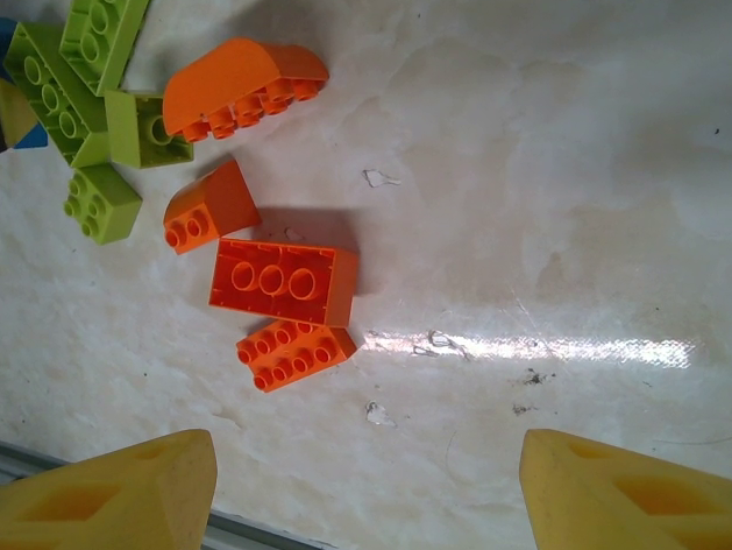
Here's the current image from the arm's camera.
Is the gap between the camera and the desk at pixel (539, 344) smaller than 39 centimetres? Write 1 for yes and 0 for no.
1

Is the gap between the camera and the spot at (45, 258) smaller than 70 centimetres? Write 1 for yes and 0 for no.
1

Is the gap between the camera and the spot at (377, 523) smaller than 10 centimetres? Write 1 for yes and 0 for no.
0

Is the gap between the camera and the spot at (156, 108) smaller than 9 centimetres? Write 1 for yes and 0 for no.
0

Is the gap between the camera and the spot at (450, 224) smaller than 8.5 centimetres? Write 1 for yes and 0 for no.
0

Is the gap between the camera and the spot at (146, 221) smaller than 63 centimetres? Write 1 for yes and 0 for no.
1

